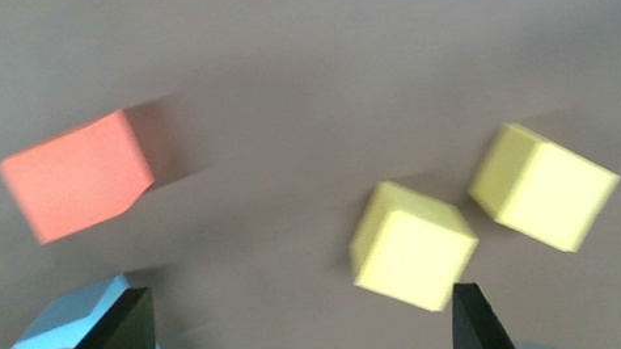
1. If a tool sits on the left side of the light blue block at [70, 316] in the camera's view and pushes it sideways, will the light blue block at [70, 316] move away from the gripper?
no
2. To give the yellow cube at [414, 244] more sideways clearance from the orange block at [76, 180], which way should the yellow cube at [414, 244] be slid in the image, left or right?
right
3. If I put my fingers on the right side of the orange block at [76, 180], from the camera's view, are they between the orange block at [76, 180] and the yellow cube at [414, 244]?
yes
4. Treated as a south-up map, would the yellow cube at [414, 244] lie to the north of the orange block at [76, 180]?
yes
